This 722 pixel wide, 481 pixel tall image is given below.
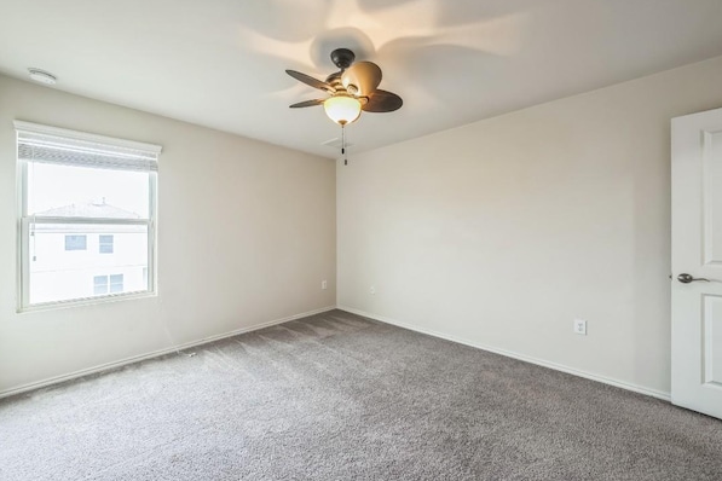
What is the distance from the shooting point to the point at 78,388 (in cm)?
241

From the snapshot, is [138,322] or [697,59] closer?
[697,59]

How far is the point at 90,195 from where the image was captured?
8.89 feet

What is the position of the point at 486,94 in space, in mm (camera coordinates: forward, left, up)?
(2531, -1071, 1235)

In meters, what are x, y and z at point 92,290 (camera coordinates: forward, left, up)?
(2.73, 2.40, -0.45)

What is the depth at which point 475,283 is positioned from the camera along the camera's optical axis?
10.5 feet

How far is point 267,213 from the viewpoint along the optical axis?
389cm

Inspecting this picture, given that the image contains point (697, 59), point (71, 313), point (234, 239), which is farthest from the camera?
point (234, 239)

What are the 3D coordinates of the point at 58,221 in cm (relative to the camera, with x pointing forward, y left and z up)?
(254, 252, 16)

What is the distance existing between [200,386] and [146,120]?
2528 millimetres

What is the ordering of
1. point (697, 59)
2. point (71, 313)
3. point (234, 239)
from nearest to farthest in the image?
point (697, 59)
point (71, 313)
point (234, 239)

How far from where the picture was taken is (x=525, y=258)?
9.34 ft

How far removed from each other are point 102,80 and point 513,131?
11.5ft

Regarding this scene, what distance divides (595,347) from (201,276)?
3.85 m

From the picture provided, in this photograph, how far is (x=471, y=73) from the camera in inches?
86.2

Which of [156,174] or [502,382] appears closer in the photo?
[502,382]

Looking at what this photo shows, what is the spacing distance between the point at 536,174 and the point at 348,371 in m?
2.49

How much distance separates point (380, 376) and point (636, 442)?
1.68 meters

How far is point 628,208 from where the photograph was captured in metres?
2.32

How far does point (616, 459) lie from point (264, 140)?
4173 millimetres

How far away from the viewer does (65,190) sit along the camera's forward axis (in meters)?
2.59

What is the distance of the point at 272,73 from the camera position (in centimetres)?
219
